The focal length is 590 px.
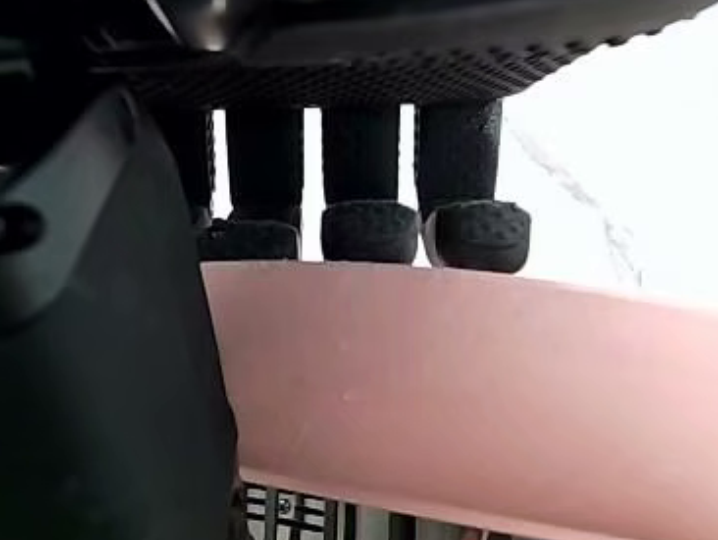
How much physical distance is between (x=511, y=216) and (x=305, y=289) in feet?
0.181

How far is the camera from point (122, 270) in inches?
2.04

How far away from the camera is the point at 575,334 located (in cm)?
8.4

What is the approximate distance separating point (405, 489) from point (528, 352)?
0.090 ft

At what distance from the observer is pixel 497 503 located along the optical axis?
9.0 centimetres

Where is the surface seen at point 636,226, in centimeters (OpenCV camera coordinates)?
(16.9, -2.6, 38.2)

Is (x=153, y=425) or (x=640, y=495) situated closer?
(x=153, y=425)

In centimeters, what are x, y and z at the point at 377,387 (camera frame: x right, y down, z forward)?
(0.2, 1.7, 8.5)

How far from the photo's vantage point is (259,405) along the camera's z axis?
0.283 feet

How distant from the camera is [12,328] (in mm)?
43

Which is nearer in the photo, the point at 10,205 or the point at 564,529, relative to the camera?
the point at 10,205

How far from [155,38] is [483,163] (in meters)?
0.081

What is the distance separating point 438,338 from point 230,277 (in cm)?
3.2

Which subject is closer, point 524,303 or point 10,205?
point 10,205

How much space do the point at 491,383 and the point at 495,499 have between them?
1.9cm

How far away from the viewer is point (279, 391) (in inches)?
3.37

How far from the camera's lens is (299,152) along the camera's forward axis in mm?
134

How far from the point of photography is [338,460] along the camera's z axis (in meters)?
0.087

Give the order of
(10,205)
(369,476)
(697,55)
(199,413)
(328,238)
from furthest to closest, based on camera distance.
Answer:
(697,55) → (328,238) → (369,476) → (199,413) → (10,205)

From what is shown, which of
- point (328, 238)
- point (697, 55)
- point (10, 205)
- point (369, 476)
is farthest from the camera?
point (697, 55)

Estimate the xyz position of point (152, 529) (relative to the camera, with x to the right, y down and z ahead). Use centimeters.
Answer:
(-2.0, 2.5, 5.7)

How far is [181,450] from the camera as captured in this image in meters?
0.062
